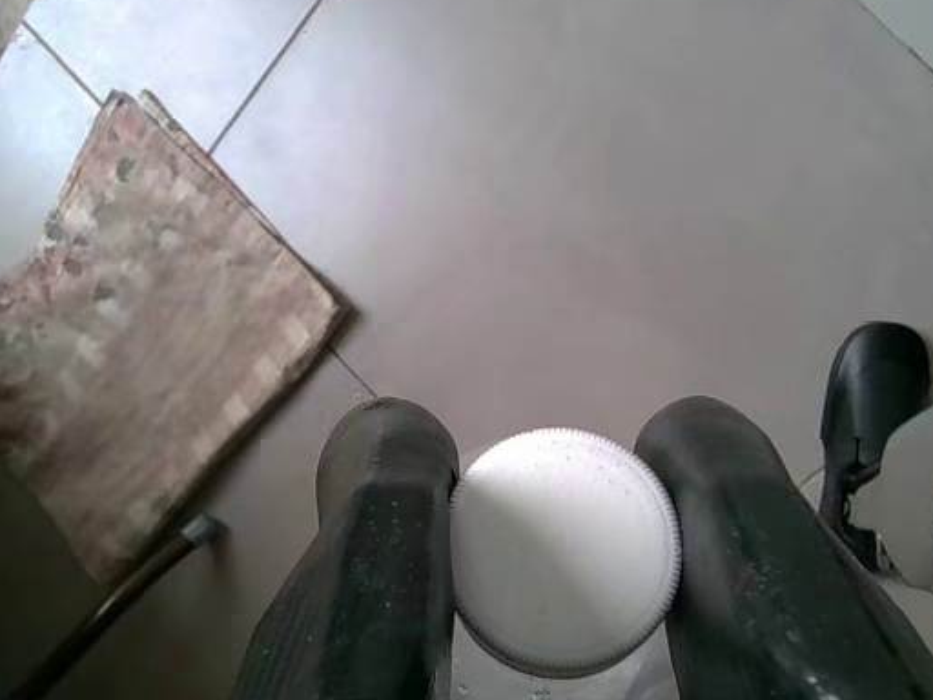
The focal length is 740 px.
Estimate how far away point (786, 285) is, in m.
0.588
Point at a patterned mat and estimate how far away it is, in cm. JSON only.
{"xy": [128, 319], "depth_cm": 74.3}
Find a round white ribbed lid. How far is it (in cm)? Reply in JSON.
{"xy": [563, 547], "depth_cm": 8.0}
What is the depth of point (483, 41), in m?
0.611
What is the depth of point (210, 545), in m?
0.776
